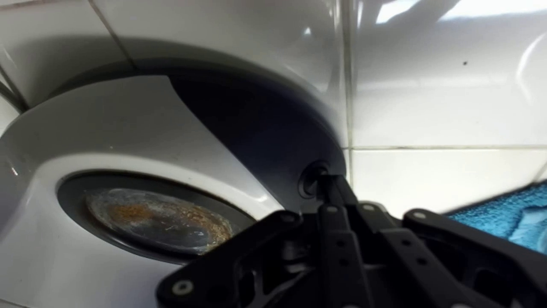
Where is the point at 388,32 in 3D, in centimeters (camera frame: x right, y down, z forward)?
(4.7, -5.1, 13.0)

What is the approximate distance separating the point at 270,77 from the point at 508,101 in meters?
0.115

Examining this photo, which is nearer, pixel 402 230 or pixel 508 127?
pixel 402 230

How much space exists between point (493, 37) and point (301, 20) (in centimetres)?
7.7

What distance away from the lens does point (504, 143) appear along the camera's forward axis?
17.3 cm

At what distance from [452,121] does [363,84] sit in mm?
54

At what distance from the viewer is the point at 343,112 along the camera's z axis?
0.173 meters

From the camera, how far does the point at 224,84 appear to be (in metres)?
0.158

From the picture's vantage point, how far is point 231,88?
6.21 inches

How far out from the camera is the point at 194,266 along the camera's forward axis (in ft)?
0.307

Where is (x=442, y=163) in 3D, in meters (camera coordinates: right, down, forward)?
(0.103, 0.004, 0.195)

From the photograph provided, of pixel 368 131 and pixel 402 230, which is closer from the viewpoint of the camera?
pixel 402 230

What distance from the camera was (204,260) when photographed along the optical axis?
0.096 metres

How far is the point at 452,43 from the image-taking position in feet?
0.427

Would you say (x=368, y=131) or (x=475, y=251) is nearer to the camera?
(x=475, y=251)

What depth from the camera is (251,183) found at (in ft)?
0.531

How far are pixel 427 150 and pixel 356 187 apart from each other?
6.2 cm

